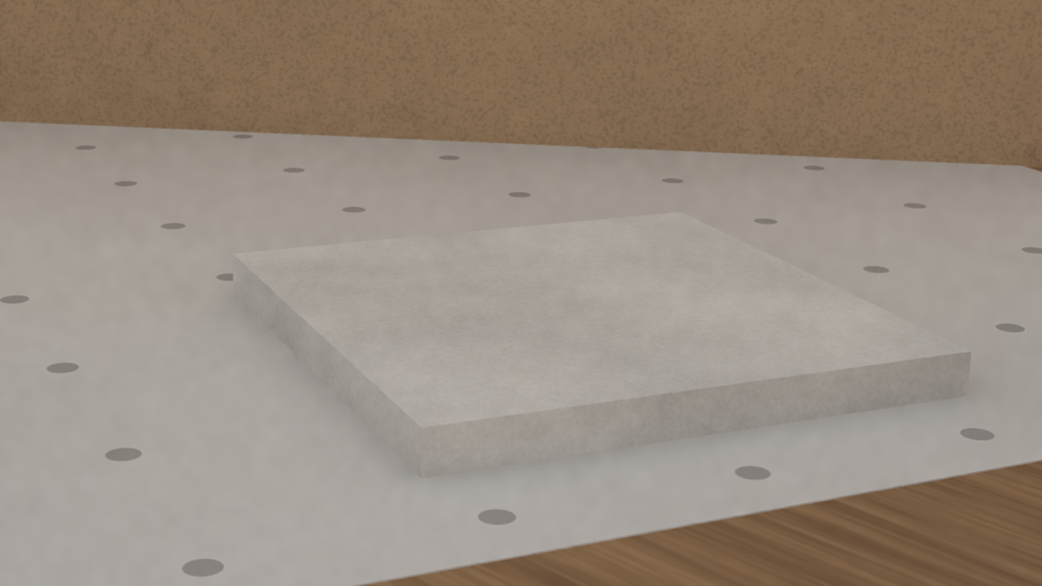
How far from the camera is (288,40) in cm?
47.5

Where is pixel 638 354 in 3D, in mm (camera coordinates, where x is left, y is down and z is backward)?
(-19, 10, -291)

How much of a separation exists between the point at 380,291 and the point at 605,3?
16.8 cm

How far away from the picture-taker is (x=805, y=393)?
0.935 feet

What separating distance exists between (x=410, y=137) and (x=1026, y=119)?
0.521 feet

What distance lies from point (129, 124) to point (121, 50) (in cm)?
2.0

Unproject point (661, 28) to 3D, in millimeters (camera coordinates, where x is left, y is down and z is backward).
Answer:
(-36, -68, -465)

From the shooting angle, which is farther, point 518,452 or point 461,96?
point 461,96

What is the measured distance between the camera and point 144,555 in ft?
0.767

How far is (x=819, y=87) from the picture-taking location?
18.34 inches

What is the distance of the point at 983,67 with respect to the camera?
46.1 centimetres

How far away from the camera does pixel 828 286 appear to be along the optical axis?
13.01 inches

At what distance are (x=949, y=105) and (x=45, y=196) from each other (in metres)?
0.224

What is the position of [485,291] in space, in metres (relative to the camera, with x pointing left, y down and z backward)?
(0.006, 0.000, -0.322)

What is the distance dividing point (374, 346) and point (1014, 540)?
104mm

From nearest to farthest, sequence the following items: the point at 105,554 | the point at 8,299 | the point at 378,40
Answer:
the point at 105,554
the point at 8,299
the point at 378,40

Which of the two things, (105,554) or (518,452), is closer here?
(105,554)

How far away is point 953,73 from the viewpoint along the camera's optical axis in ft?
1.515

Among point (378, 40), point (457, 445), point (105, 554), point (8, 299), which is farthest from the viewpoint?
point (378, 40)

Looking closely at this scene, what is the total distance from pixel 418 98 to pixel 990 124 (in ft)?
0.483

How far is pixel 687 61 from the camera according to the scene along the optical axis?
46.7cm

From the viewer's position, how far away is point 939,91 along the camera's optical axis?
46.3 centimetres

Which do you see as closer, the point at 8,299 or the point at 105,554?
the point at 105,554
